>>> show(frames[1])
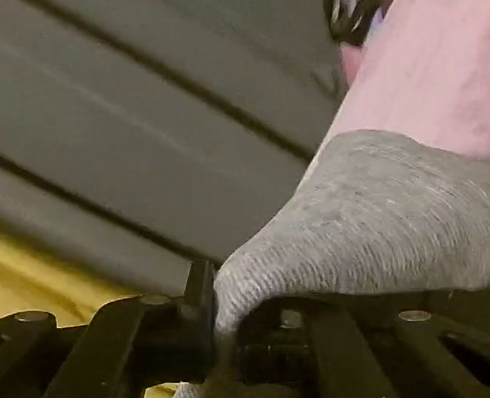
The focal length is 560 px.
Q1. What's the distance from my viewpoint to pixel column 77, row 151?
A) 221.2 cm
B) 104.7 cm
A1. B

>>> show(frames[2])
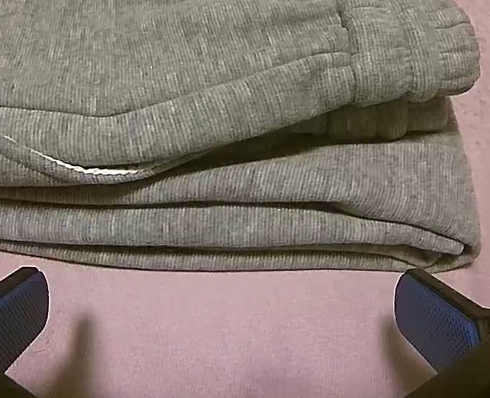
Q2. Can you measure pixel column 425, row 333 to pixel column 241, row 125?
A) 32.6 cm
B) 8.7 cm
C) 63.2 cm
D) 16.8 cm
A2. B

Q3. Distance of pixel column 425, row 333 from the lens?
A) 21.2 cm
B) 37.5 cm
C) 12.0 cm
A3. C

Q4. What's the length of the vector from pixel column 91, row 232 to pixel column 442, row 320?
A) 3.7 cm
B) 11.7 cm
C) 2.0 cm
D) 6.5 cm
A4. B

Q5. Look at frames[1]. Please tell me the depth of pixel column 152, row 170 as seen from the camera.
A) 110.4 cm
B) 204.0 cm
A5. A

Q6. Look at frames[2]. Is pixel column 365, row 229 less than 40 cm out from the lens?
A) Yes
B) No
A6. A

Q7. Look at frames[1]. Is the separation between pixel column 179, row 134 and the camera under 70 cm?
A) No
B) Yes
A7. A

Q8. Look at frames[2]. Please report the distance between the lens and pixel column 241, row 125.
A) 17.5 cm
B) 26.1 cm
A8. A

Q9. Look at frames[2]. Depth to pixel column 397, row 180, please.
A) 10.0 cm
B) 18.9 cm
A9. B

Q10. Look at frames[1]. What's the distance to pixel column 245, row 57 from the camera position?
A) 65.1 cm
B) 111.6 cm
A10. B

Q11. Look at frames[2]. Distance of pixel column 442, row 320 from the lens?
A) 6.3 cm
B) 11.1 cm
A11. B

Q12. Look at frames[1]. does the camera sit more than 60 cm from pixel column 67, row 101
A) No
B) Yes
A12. B

